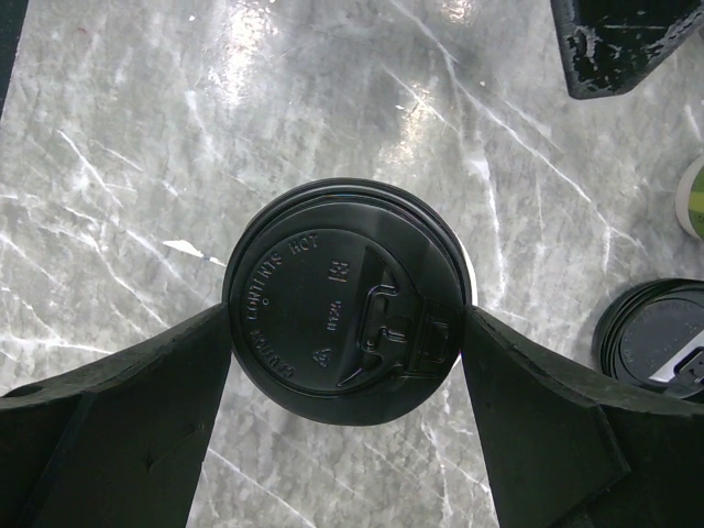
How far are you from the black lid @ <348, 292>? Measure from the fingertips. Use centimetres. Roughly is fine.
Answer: 1 cm.
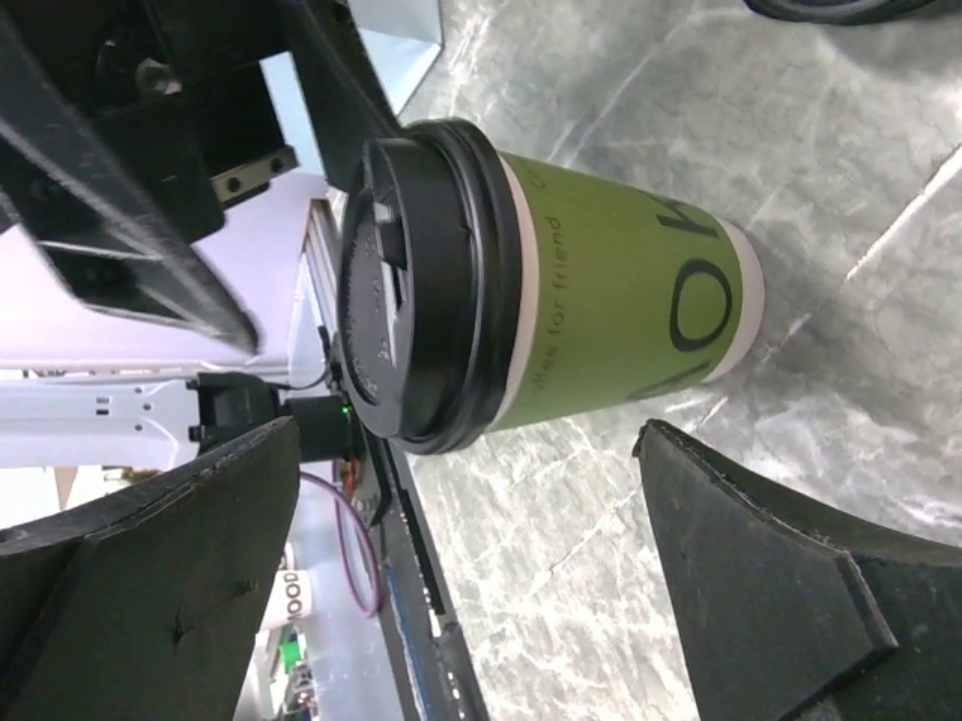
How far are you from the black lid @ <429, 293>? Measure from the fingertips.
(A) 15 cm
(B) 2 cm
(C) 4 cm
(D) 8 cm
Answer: (C) 4 cm
